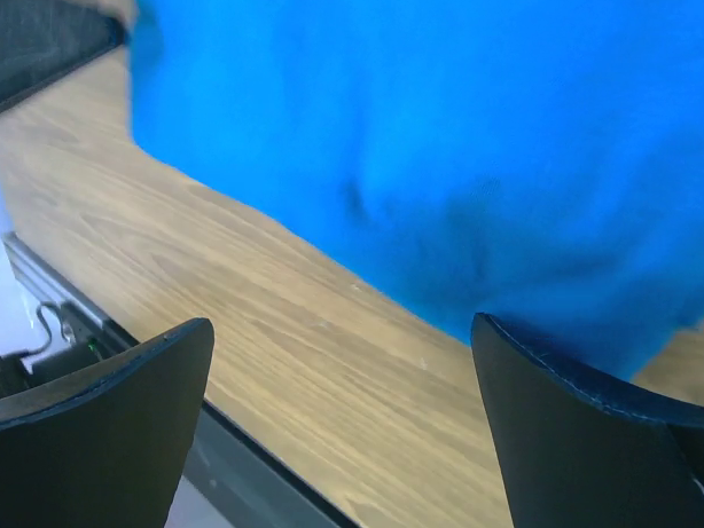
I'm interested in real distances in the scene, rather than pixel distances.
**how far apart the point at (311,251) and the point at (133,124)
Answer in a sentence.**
The distance separating the point at (311,251) and the point at (133,124) is roughly 0.151 m.

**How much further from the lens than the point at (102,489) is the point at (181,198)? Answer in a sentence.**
How much farther the point at (181,198) is than the point at (102,489) from the camera: 0.196 m.

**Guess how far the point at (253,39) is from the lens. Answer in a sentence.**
The camera is separated from the point at (253,39) by 0.192 m.

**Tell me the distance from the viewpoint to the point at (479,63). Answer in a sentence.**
The estimated depth of the point at (479,63) from the camera is 0.136 m.

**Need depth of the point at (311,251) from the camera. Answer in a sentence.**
From the look of it, the point at (311,251) is 0.221 m from the camera.

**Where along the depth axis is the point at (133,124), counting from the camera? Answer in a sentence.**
From the viewpoint of this photo, the point at (133,124) is 0.279 m away.

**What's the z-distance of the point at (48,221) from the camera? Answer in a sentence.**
The camera's distance to the point at (48,221) comes out to 0.470 m.

